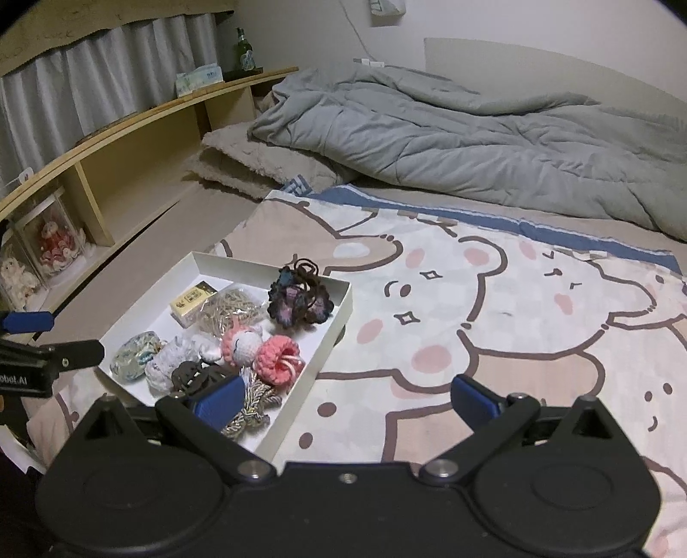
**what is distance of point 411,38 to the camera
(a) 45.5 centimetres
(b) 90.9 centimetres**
b

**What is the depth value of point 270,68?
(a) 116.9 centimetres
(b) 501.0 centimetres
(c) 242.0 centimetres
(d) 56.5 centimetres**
a

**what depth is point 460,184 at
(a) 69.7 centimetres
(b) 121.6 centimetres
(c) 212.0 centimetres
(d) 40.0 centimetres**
a

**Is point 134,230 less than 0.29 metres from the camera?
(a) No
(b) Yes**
a

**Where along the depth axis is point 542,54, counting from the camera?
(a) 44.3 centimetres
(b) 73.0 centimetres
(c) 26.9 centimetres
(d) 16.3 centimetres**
b

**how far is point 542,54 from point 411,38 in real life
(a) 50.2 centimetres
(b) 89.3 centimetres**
a

